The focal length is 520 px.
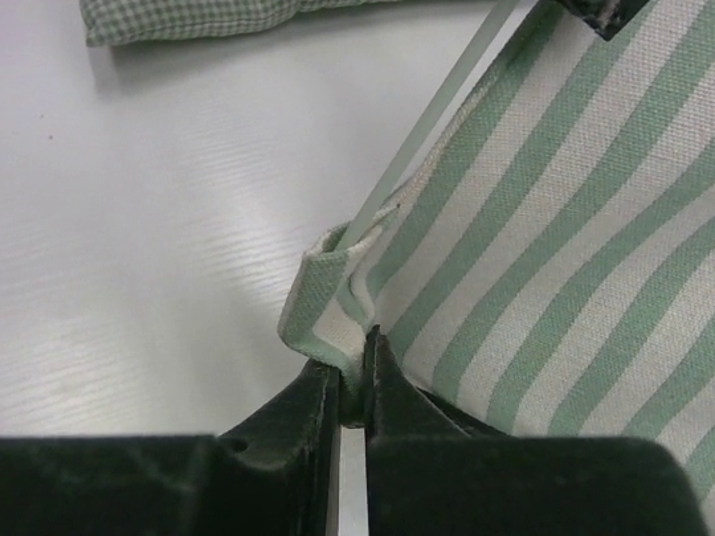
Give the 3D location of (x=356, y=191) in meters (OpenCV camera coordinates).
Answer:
(0.000, -0.051, 0.347)

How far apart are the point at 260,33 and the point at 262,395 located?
0.269m

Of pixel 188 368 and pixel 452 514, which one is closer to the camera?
pixel 452 514

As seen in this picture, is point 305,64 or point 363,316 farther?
point 305,64

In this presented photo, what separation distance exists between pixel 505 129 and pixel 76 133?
1.010 feet

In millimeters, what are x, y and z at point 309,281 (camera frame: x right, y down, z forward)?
(-10, 3, 108)

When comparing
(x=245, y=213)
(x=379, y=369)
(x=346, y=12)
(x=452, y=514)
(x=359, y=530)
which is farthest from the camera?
(x=346, y=12)

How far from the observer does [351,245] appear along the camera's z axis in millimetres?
110

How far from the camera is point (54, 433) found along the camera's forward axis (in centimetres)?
26.1

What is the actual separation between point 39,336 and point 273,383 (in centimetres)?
12.6

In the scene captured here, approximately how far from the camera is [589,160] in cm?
12.0

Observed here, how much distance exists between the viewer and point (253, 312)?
301mm

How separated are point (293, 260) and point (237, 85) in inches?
5.55

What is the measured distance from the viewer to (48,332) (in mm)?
281

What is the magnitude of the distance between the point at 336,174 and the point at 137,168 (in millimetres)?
126

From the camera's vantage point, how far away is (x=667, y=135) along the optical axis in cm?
11.5

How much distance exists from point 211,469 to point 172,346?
0.263m

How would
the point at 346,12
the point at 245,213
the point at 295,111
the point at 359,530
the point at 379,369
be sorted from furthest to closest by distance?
1. the point at 346,12
2. the point at 295,111
3. the point at 245,213
4. the point at 359,530
5. the point at 379,369

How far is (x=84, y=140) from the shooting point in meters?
0.335

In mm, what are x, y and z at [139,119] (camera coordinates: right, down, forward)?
(-143, -97, 347)

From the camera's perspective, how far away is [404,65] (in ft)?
1.315

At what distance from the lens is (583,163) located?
0.121m

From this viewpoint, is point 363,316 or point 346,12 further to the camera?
point 346,12
